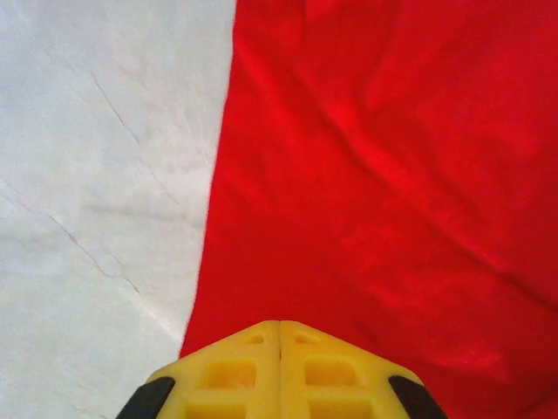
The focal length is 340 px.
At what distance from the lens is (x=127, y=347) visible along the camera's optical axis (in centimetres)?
17.9

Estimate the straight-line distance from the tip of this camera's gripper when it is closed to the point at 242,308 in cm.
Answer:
7.2

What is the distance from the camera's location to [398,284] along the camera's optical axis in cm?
15.0

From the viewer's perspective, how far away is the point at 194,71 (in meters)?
0.195

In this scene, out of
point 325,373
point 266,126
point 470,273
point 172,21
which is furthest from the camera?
point 172,21

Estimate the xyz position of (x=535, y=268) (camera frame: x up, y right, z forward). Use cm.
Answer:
(-2.4, 10.8, 14.0)

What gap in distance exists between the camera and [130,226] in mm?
189

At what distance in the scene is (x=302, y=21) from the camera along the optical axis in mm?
177

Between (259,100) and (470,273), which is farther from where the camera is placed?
(259,100)

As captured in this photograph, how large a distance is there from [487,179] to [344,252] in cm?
6.9

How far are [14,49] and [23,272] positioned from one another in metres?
0.148

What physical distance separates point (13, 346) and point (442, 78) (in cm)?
26.8

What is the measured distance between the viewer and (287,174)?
169 millimetres

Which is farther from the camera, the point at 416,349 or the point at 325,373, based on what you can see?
the point at 416,349

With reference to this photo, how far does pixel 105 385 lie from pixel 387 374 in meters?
0.171

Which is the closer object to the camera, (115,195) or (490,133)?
(490,133)

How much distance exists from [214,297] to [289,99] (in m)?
0.105

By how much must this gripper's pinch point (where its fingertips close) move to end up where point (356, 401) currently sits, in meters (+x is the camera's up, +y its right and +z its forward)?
(0.003, 0.012, -0.036)

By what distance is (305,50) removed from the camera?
0.174 meters

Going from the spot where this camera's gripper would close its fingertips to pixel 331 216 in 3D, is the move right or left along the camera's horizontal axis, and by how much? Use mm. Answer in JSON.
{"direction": "right", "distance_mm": 25}

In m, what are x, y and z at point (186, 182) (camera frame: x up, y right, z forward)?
(0.016, -0.048, 0.186)

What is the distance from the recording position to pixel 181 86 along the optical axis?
0.641ft

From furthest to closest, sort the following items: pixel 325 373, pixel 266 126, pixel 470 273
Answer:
pixel 266 126
pixel 470 273
pixel 325 373

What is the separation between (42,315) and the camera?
0.192m

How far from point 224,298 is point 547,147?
0.525 feet

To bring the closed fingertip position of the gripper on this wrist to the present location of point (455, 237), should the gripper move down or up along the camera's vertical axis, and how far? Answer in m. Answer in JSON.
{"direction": "up", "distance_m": 0.023}

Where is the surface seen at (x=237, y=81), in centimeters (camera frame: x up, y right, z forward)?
(6.9, -2.0, 18.4)
